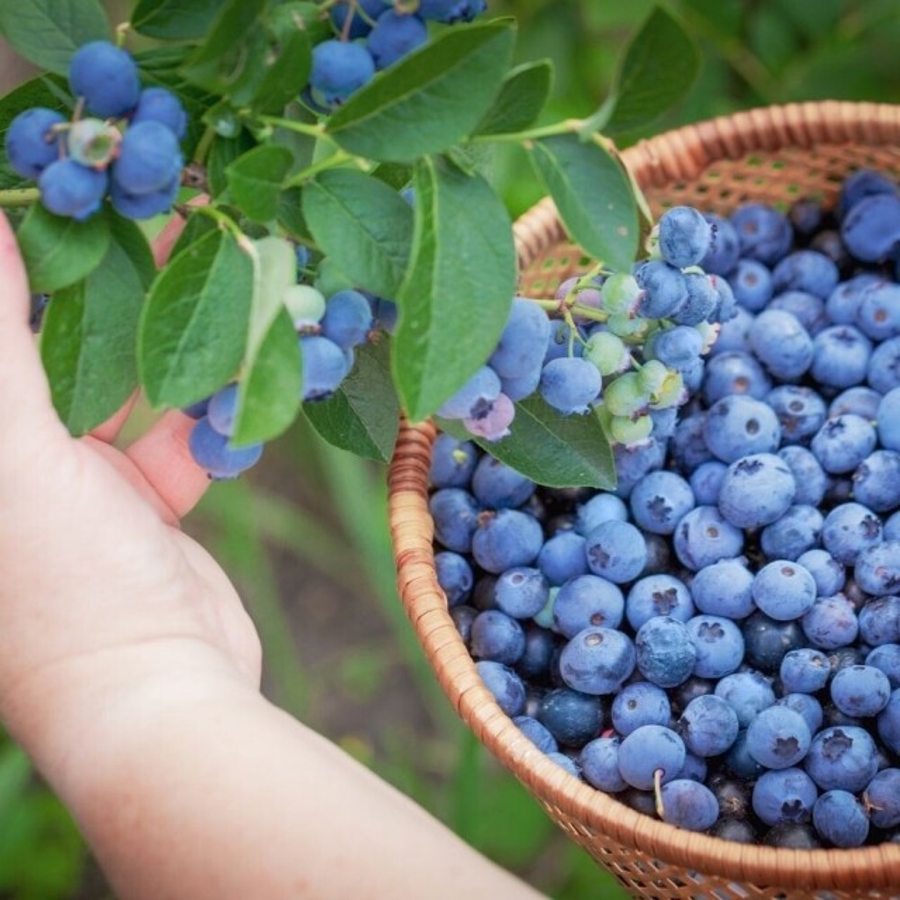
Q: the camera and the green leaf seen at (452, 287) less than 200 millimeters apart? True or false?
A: False.
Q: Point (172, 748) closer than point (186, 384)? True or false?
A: False.
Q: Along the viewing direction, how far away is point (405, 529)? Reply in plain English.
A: I'd say 556 millimeters.
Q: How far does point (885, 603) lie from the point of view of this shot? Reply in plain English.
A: It's roughly 534 millimeters from the lens.
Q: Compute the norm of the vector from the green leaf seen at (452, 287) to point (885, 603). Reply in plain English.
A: The distance is about 205 millimeters.
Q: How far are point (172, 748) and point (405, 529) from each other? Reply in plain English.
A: The distance is about 122 millimeters.
